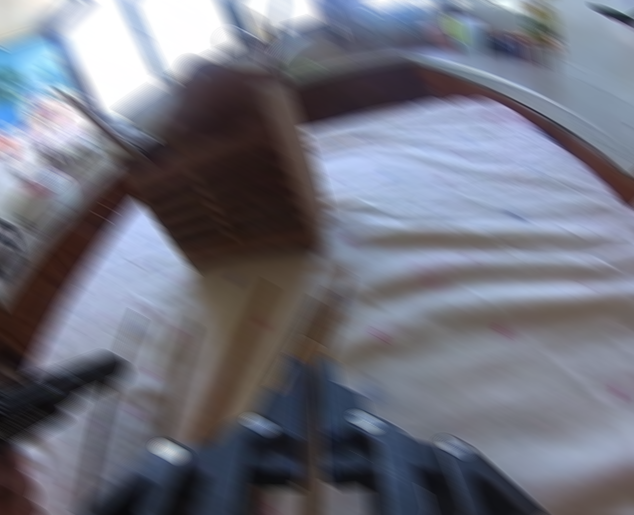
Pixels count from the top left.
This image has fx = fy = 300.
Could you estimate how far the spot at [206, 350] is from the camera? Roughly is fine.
20 centimeters
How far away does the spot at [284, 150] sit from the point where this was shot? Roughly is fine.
19 centimeters
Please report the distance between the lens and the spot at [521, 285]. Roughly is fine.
16 centimeters
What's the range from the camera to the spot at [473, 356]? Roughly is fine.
14 centimeters
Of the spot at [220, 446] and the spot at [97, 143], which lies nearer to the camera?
The spot at [220, 446]
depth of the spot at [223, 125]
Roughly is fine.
22 centimeters
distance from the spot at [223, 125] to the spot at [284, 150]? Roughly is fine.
7 centimeters
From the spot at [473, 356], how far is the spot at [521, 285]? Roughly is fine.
6 centimeters
